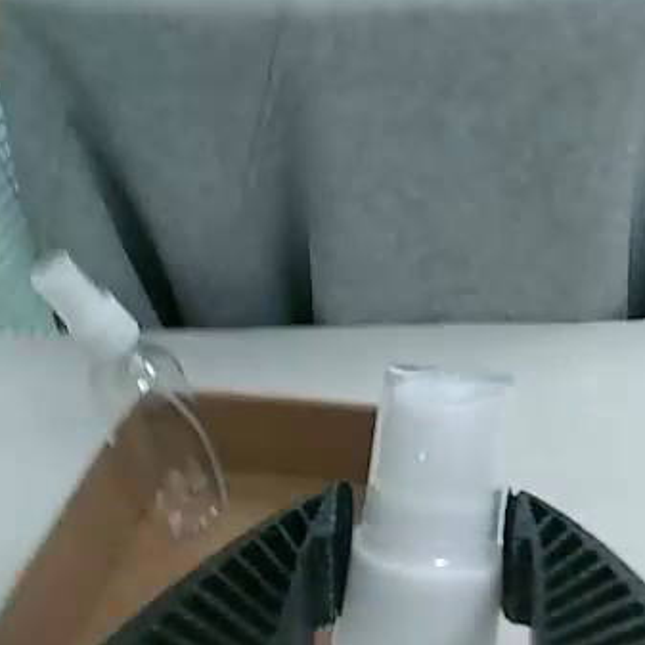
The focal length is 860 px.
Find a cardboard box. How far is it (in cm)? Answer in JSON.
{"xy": [110, 557], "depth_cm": 39.1}
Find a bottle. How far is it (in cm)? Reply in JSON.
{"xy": [138, 381], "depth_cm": 35.8}
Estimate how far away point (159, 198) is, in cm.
48.6
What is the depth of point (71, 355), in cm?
53.6
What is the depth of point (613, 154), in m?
0.421
